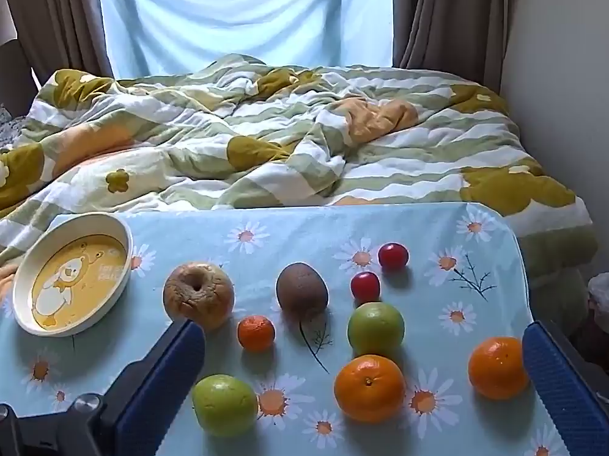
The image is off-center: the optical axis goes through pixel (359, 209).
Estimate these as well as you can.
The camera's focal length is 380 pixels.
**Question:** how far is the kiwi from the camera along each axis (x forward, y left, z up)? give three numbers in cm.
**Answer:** (35.4, 5.8, -7.2)

